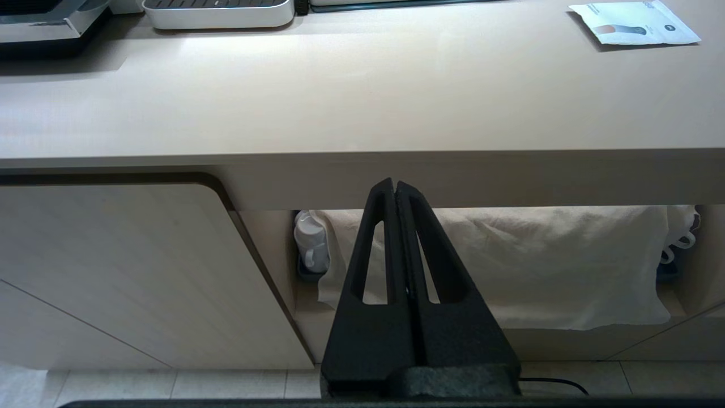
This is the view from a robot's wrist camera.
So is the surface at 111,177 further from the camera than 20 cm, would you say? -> yes
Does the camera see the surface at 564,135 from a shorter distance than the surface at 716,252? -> yes
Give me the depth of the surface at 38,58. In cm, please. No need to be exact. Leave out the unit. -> 45
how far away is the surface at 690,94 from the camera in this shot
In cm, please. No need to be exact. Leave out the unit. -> 38
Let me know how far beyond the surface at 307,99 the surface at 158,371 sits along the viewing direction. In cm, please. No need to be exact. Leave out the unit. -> 70
